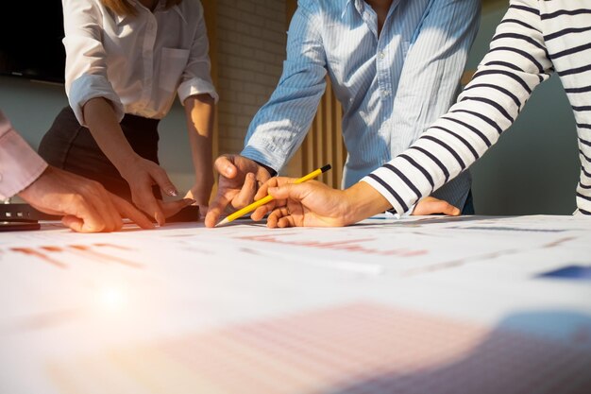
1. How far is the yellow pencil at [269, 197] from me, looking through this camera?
About 90.0cm from the camera.
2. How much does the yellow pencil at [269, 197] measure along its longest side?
17.5cm.
